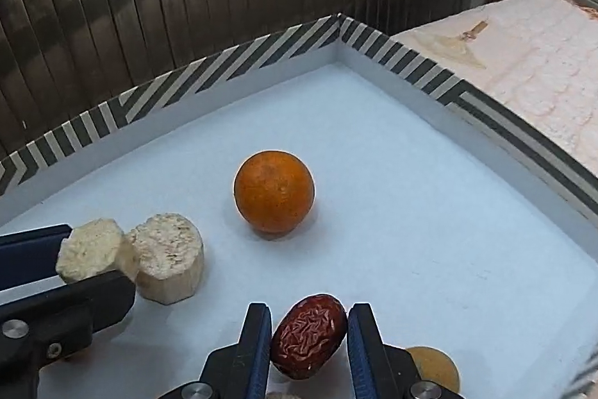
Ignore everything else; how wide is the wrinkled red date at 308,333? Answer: Maybe 19mm.
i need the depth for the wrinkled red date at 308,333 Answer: Close to 115mm.
